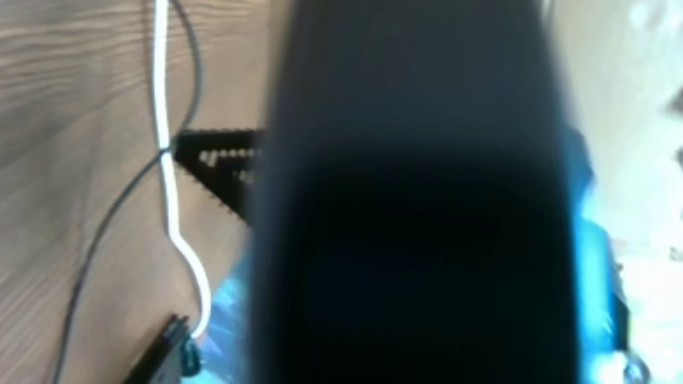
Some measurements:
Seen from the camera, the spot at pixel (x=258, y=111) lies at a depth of 0.944 metres.
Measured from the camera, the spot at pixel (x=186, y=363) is 0.697 metres away.
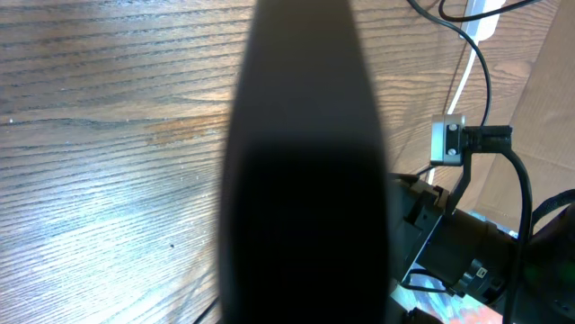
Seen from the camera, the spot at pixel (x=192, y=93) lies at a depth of 0.206 metres.
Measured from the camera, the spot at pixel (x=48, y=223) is 0.182 metres away.
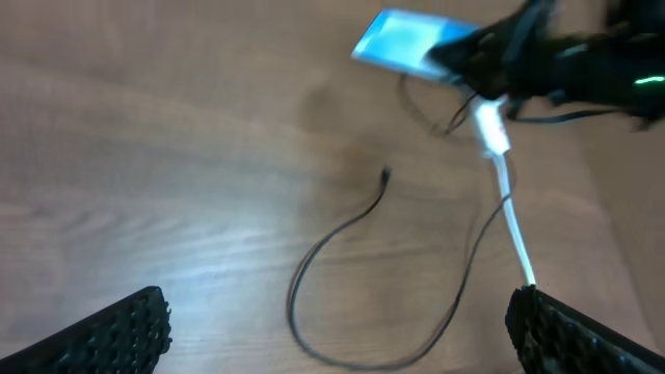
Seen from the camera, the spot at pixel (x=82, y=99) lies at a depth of 0.385 metres.
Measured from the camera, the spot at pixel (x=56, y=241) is 0.326 metres away.
